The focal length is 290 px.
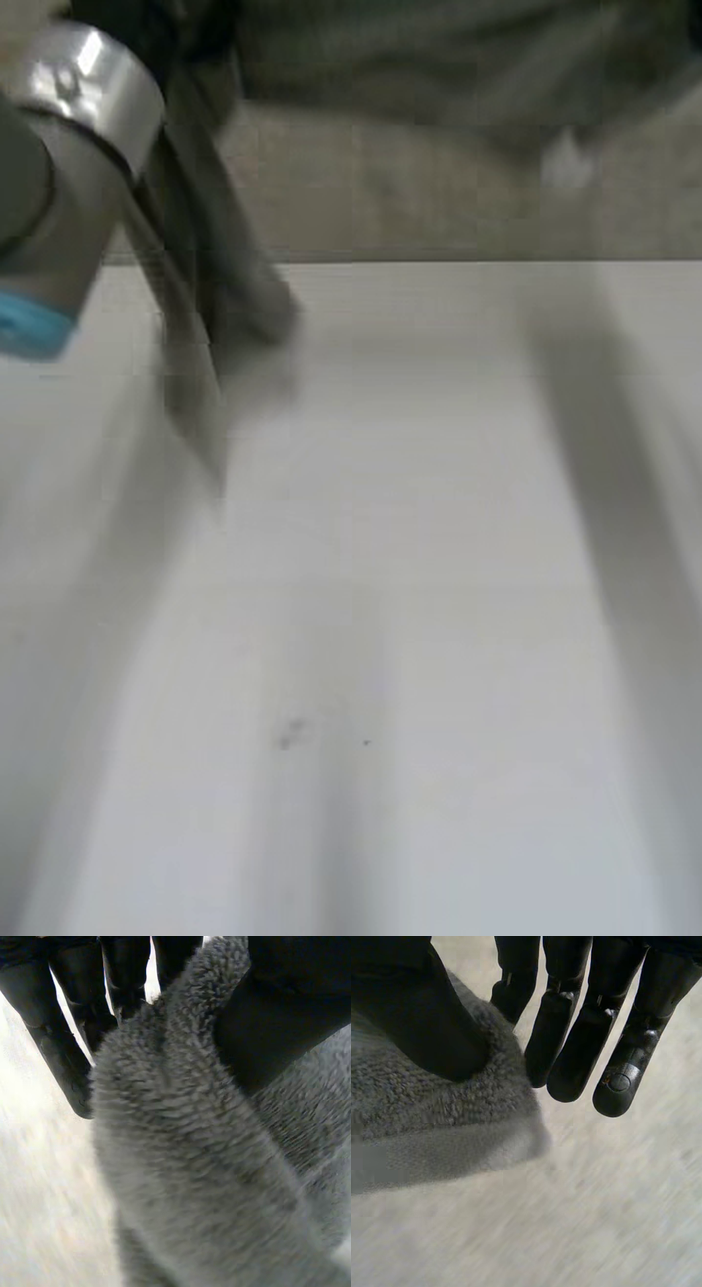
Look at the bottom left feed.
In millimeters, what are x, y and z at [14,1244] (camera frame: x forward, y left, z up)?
(421, 243, -200)

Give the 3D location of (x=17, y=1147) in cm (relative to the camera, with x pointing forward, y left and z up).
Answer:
(48.2, 27.1, -6.2)

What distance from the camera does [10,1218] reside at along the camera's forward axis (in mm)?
435

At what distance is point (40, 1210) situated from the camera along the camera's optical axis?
0.448 metres

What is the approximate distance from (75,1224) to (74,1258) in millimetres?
48

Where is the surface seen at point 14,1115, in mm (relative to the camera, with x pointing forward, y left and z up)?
(502, 288, -7)

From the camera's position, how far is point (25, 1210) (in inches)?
17.49

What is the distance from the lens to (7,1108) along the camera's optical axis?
50.3 centimetres

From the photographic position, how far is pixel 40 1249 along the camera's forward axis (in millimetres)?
423

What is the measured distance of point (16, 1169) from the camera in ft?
1.536

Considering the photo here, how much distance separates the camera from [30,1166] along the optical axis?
1.553ft

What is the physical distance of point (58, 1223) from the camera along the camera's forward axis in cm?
44.3

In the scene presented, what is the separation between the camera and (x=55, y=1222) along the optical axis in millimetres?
442
